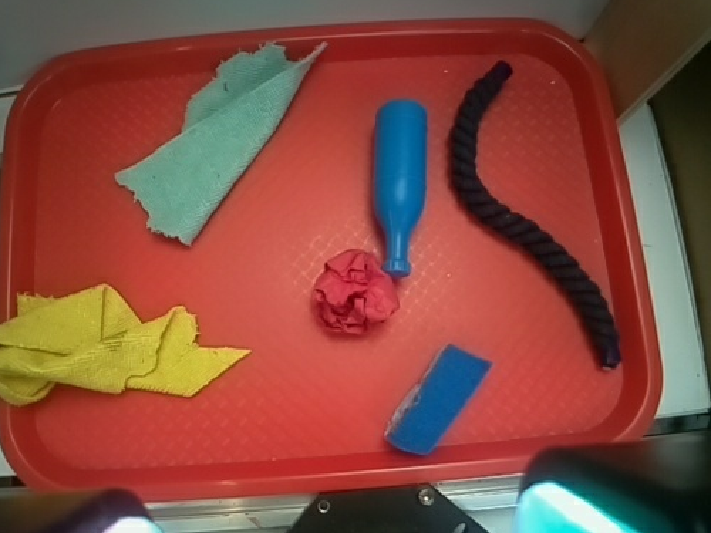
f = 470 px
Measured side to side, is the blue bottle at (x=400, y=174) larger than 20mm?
Yes.
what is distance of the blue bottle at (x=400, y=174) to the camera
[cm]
27.2
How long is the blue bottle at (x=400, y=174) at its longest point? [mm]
107
